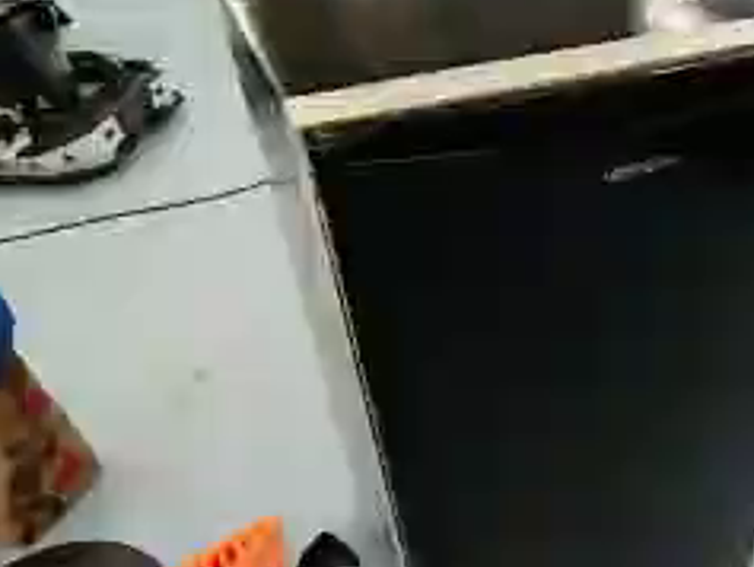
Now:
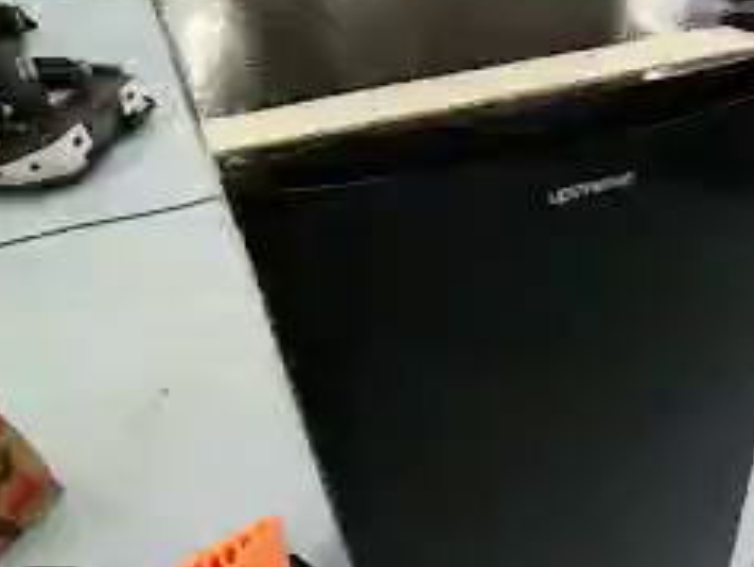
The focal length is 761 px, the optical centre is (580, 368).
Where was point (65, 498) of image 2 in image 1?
[105, 476]
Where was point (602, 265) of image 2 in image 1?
[649, 243]
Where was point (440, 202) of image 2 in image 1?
[504, 177]
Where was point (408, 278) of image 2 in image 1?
[471, 250]
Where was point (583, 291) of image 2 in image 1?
[631, 268]
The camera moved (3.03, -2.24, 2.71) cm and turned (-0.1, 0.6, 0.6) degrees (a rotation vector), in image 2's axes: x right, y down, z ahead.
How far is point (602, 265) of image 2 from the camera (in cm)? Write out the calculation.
In image 1: (649, 243)
Lens distortion: small
Corrected for the turn = (649, 243) rotated by (0.1, -0.6, -0.6) degrees = (640, 241)
Shift in x = 640 − 602 = 38 px
Pixels from centre = 640 − 580 = 60 px
Depth = (focal length × move right − pixels from centre × move ahead) ÷ shift = (761 × 3.03 − 60 × 2.71) ÷ 38 = (2305.83 − 162.6) ÷ 38 = 2143.23 ÷ 38 = 56.4 cm
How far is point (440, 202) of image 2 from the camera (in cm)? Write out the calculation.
In image 1: (504, 177)
Lens distortion: small
Corrected for the turn = (504, 177) rotated by (0.1, -0.6, -0.6) degrees = (494, 176)
Shift in x = 494 − 440 = 54 px
Pixels from centre = 494 − 580 = -86 px
Depth = (focal length × move right − pixels from centre × move ahead) ÷ shift = (761 × 3.03 − (-86) × 2.71) ÷ 54 = (2305.83 − (-233.06)) ÷ 54 = 2538.89 ÷ 54 = 47.0 cm
